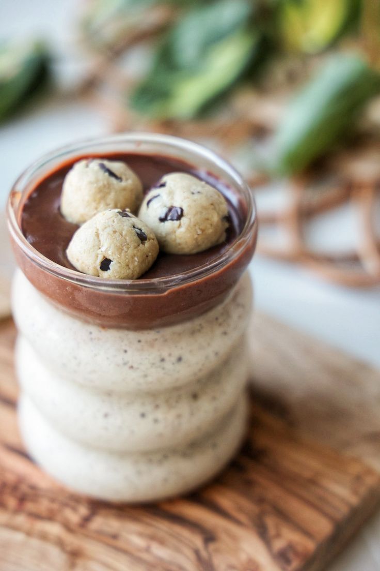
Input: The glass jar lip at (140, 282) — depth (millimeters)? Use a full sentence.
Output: The range from the camera to the glass jar lip at (140, 282) is 313 millimetres.
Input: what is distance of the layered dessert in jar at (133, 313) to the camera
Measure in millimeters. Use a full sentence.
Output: The layered dessert in jar at (133, 313) is at a depth of 320 millimetres.
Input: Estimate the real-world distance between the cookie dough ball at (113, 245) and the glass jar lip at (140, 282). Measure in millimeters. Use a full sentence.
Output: The 3D distance between the cookie dough ball at (113, 245) and the glass jar lip at (140, 282) comes to 15 millimetres.
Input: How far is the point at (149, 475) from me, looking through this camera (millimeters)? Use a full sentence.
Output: From the viewpoint of this photo, the point at (149, 475) is 365 millimetres away.
